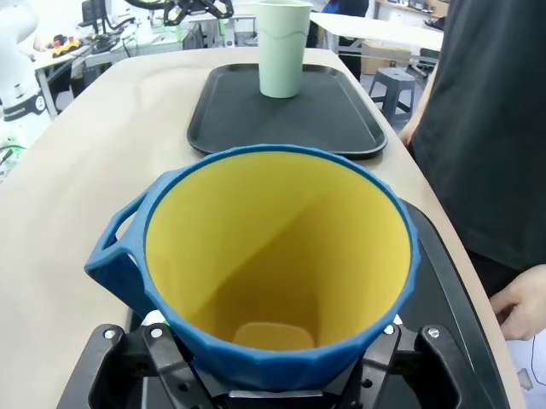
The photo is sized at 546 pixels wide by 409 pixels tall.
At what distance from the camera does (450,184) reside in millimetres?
325

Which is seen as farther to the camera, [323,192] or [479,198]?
[479,198]

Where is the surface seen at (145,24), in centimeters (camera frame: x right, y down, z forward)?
(-74.5, -108.5, 145.8)

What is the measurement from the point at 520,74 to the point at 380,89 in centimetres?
266.9

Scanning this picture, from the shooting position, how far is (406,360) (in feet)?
0.293

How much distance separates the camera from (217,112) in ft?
1.498

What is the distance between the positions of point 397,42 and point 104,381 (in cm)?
140.6

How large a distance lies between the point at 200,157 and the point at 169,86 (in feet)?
0.930

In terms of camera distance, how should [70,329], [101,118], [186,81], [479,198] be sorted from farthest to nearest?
[186,81] → [101,118] → [479,198] → [70,329]

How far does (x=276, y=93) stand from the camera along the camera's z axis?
1.625ft

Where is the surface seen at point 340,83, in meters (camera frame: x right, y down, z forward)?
(0.132, -0.250, 0.562)

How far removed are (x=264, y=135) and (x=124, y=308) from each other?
11.10 inches

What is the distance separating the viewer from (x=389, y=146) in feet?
1.339

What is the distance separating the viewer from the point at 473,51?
271 mm

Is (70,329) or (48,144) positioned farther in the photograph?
(48,144)

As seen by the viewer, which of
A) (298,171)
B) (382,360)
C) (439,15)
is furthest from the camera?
(439,15)

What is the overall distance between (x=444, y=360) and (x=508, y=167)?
0.276 meters

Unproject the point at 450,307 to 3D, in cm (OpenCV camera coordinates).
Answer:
(15.0, 8.2, 22.3)

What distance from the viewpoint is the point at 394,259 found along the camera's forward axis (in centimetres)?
10.0

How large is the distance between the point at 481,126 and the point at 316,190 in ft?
0.847

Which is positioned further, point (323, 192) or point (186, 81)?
point (186, 81)

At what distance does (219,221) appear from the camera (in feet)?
0.438

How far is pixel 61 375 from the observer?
0.170 meters
